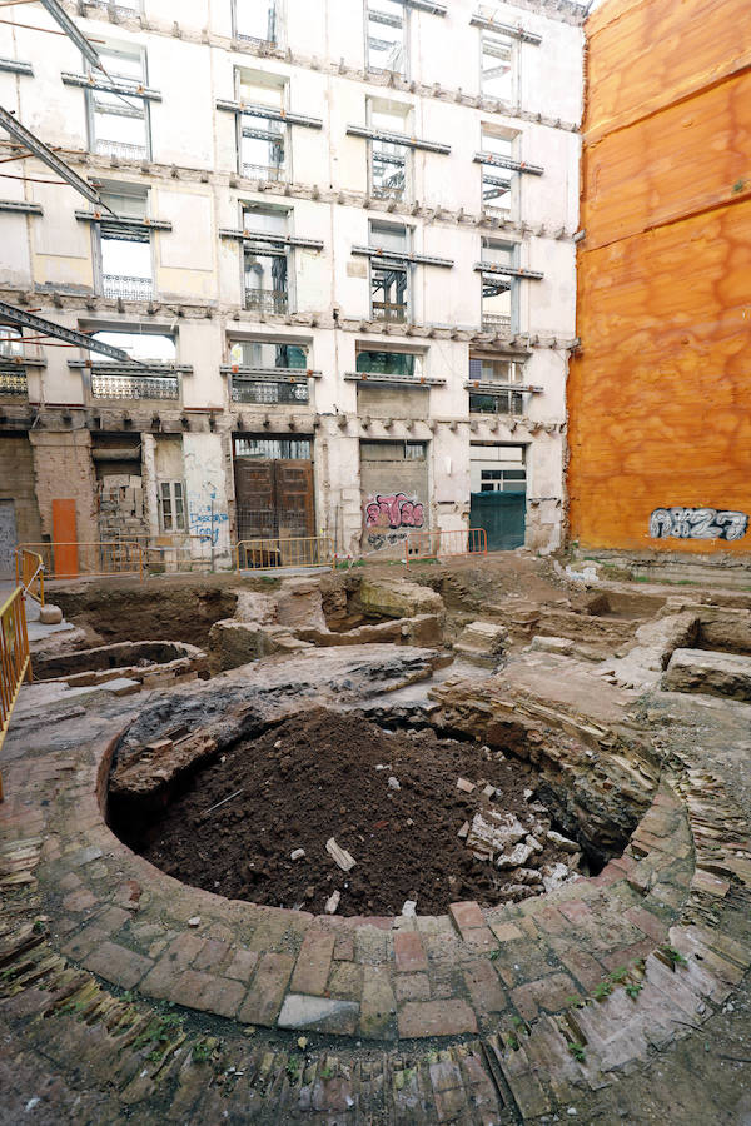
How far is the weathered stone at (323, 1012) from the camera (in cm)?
227.9
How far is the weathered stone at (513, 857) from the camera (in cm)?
415.2
